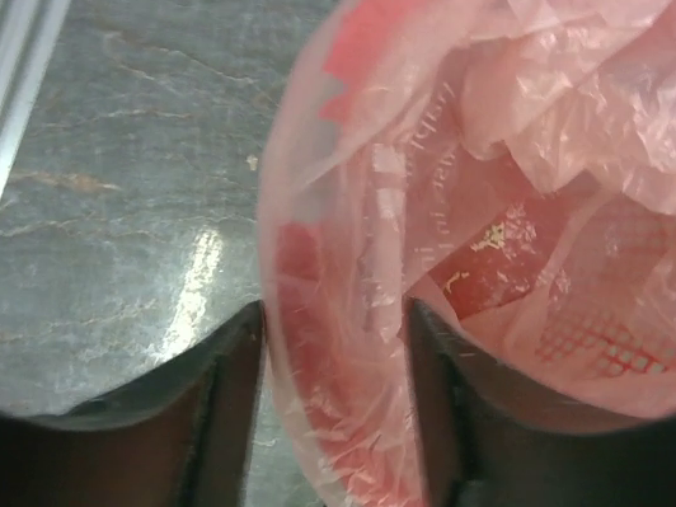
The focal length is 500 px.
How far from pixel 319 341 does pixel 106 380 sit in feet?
0.872

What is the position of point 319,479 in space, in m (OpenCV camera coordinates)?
(-0.005, 0.064, 0.142)

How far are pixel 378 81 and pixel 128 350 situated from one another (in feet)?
0.934

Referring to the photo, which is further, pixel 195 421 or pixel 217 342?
pixel 217 342

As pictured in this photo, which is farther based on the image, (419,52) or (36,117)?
(36,117)

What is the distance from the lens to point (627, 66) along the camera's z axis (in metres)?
0.173

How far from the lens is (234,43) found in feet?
1.125

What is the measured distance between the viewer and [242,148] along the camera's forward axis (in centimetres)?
34.7

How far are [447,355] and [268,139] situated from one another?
28.1 centimetres

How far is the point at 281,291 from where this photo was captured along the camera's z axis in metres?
0.135

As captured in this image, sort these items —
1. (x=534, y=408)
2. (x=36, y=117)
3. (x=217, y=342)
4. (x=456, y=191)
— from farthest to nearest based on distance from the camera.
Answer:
(x=36, y=117), (x=456, y=191), (x=217, y=342), (x=534, y=408)

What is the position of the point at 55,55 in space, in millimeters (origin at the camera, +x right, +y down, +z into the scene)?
(-188, -132, 328)

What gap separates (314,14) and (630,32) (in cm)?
23.9

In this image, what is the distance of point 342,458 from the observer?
0.140 metres

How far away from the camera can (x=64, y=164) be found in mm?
333

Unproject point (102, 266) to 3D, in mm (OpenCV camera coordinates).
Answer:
(-161, 9, 339)

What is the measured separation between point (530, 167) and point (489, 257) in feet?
0.391

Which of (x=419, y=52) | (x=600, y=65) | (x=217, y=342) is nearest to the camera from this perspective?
(x=217, y=342)

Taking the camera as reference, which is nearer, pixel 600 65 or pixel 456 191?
pixel 600 65

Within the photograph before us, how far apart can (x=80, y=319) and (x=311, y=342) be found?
0.867 ft

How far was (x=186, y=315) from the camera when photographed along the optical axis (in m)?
0.349

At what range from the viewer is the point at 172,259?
0.345 meters

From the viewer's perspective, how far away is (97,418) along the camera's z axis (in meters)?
0.067
